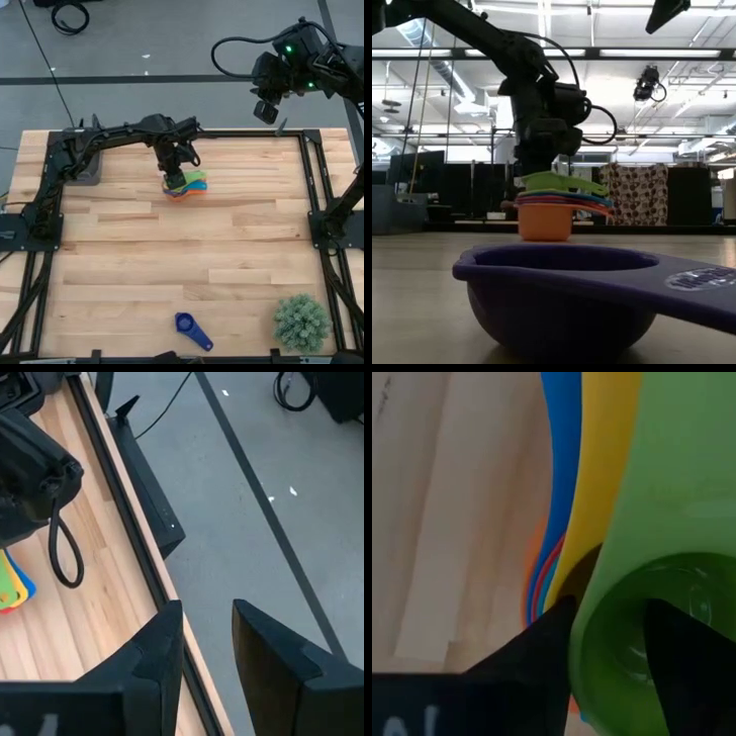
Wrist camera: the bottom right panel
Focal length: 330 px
Can you tell how far the green cup near (703, 524) is from the camera in centimeters? No need to be exact. Tell me briefly. Roughly 8 cm.
In which direction and by how much should the end effector translate sideways to align with the green cup near (703, 524) in centimeters? No need to be exact. Tell me briefly. 2 cm right.
